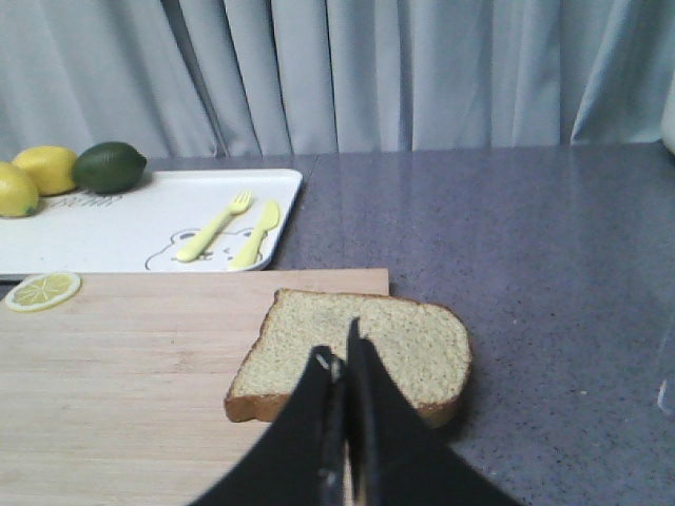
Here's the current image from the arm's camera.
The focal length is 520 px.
<question>Of the bread near 407,352 and pixel 366,83, which has the smaller depth? Reply in plain English.</question>
<answer>Of the bread near 407,352 and pixel 366,83, nearest the camera position is the bread near 407,352.</answer>
<question>Of pixel 461,332 and pixel 224,227, which has the smaller depth? Reply in plain English.</question>
<answer>Of pixel 461,332 and pixel 224,227, nearest the camera position is pixel 461,332.</answer>
<question>Of pixel 214,370 and pixel 507,135, which has the smaller depth? Reply in plain English.</question>
<answer>Of pixel 214,370 and pixel 507,135, nearest the camera position is pixel 214,370.</answer>
<question>Of pixel 659,74 and pixel 537,229, which has the smaller depth? Reply in plain English.</question>
<answer>Of pixel 659,74 and pixel 537,229, nearest the camera position is pixel 537,229.</answer>
